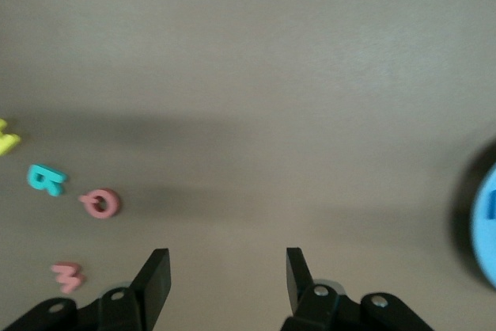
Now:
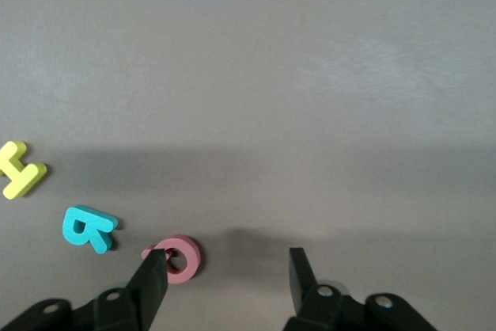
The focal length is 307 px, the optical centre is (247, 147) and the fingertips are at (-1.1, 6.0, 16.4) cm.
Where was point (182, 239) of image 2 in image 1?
[105, 191]
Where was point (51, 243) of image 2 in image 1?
[18, 187]
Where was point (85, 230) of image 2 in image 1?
[43, 180]
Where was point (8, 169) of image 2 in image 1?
out of view
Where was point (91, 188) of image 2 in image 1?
[54, 150]
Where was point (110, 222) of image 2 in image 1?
[61, 176]
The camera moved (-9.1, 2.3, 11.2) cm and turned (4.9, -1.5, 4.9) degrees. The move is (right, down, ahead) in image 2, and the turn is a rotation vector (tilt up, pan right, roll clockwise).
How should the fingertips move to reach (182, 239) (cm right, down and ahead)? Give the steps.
Match in image 1: (105, 191)
Lens distortion: small
Corrected for the turn = (105, 191) rotated by (-4.9, 1.5, -4.9) degrees = (118, 229)
Shift in x = 118 - 182 = -64 px
Pixels from centre = 118 - 247 = -129 px
Depth = (focal length * move right - pixels from centre * move ahead) / shift = (307 * (-9.1) - (-129) * 11.2) / (-64) = (-2793.7 - (-1444.8)) / (-64) = -1348.9 / (-64) = 21.1 cm
Right of the camera = (x - centre x) * depth / focal length = (182 - 247) * 21.1 / 307 = -4.5 cm
Down from the camera = (y - centre y) * depth / focal length = (239 - 147) * 21.1 / 307 = 6.3 cm
From the fingertips = (right, down, depth) - fingertips = (-4.5, 6.3, 21.1) - (-1.1, 6.0, 16.4) = (-3.4, 0.3, 4.7) cm
Between the fingers? no
